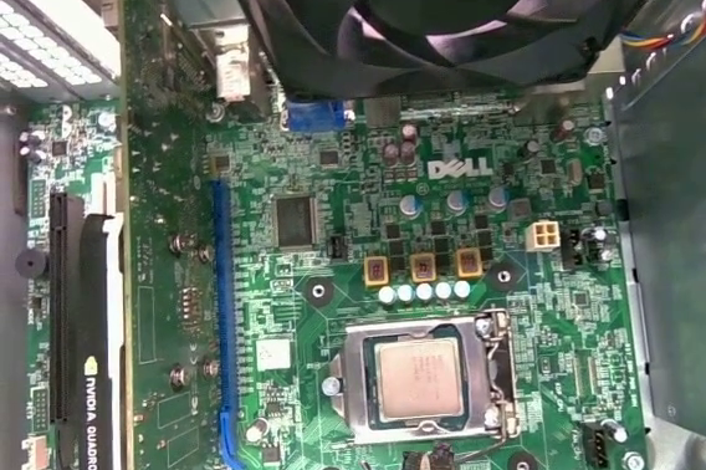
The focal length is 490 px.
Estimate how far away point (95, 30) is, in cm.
16.4
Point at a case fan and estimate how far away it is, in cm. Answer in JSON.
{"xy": [435, 19], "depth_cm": 11.8}
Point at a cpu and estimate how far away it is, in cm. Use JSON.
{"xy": [417, 381], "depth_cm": 19.0}
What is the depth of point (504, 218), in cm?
20.2
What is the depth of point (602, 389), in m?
0.195
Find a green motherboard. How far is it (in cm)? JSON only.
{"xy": [547, 323], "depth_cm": 19.8}
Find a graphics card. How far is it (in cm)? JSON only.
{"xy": [93, 373], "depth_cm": 12.6}
